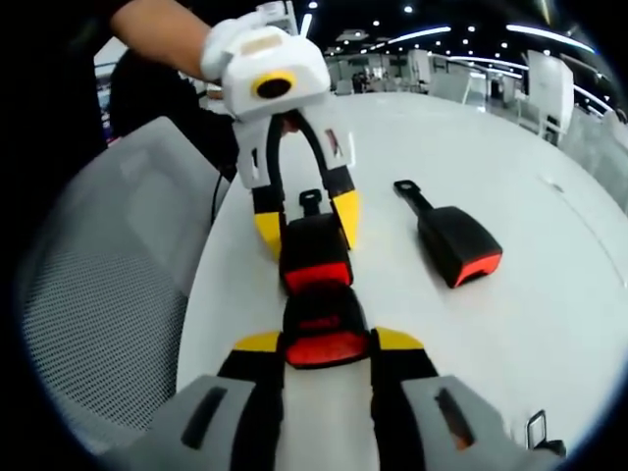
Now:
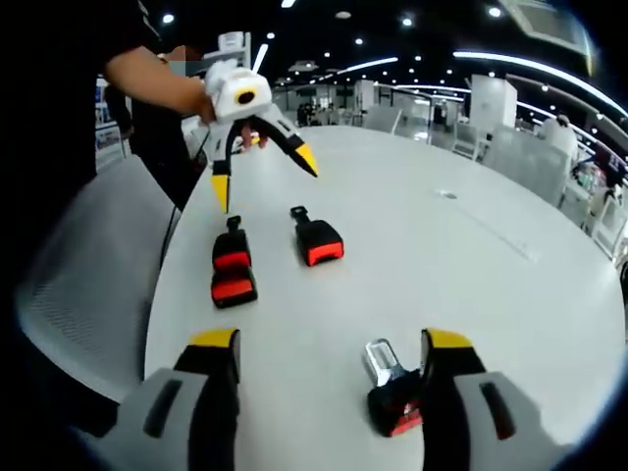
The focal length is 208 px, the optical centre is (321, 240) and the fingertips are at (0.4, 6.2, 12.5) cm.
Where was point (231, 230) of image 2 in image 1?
[307, 213]
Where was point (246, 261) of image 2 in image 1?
[345, 277]
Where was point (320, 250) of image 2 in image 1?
[474, 266]
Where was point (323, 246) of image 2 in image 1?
[479, 260]
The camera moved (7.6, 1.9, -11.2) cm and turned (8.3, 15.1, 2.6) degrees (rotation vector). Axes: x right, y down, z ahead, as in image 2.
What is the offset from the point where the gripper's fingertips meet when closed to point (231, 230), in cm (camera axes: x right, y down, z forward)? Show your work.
Match in image 1: (307, 213)
Lens distortion: too large to triangulate
Depth ≈ 31.7 cm
Right of the camera ≈ -14.8 cm
Down from the camera ≈ -1.7 cm
From the fingertips = (right, down, depth) − fingertips = (-14.8, -1.7, 31.7) − (0.4, 6.2, 12.5) = (-15.2, -7.9, 19.2) cm
If I closed now, would that point be between the fingertips? no
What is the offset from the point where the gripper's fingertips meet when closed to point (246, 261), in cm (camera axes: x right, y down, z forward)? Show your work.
Match in image 1: (345, 277)
Lens distortion: small
Corrected for the turn = (345, 277) rotated by (-8.3, -15.1, -2.6) degrees = (292, 310)
Shift in y = 310 − 261 = 49 px
Pixels from centre = 310 − 240 = 70 px
Depth = (focal length × move down − pixels from centre × move ahead) ÷ shift = (208 × 1.9 − 70 × (-11.2)) ÷ 49 = (395.2 − (-784)) ÷ 49 = 1179.2 ÷ 49 = 24.1 cm
Right of the camera ≈ -9.1 cm
Down from the camera ≈ 2.5 cm
From the fingertips = (right, down, depth) − fingertips = (-9.1, 2.5, 24.1) − (0.4, 6.2, 12.5) = (-9.5, -3.7, 11.6) cm
If I closed now, would that point be between the fingertips? no
